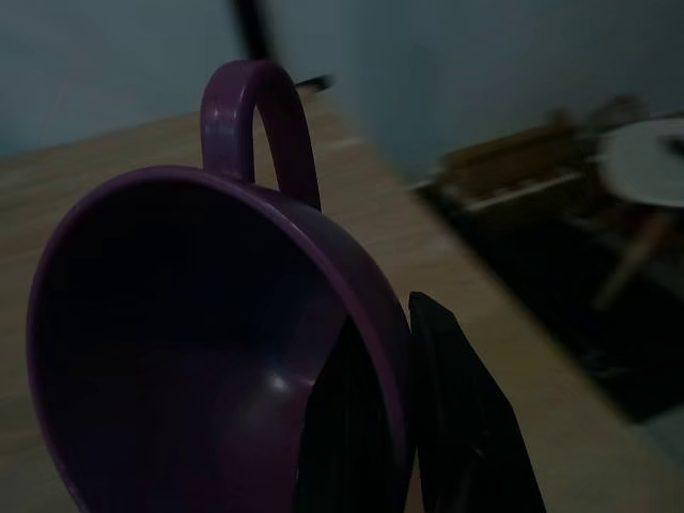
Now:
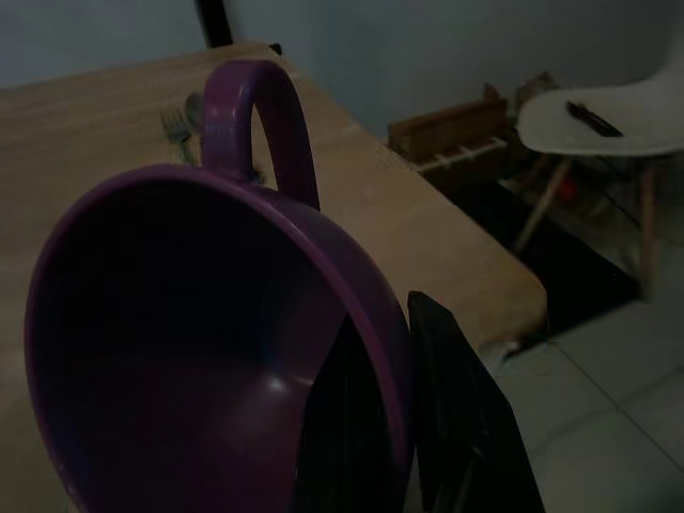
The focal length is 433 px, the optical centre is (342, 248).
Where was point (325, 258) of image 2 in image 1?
on the gripper
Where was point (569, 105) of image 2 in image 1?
[669, 141]
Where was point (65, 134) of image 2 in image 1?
[26, 232]
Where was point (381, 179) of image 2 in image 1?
hidden
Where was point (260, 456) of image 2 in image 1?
moved
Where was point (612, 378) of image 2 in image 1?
out of view
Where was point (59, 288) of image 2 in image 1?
on the gripper
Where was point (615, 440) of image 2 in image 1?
out of view
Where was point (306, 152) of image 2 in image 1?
on the gripper
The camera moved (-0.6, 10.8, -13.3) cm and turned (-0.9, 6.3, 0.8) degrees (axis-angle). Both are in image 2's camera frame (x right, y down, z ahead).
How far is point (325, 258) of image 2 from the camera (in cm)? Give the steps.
Match in image 1: it moves with the camera, so can't triangulate
Depth by eye ≈ 6.7 cm
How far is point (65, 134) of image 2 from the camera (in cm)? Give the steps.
Match in image 1: (26, 232)
Lens distortion: small
With the camera's turn undone = (26, 232) rotated by (0.9, -6.3, -0.8) degrees = (-54, 229)
Shift in x = -54 - 65 = -119 px
Pixels from centre = -54 - 342 = -396 px
Depth = (focal length · move right - pixels from centre · move ahead) / shift = (433 · (-0.6) - (-396) · (-13.3)) / (-119) = (-259.8 - 5266.8) / (-119) = -5526.6 / (-119) = 46.4 cm
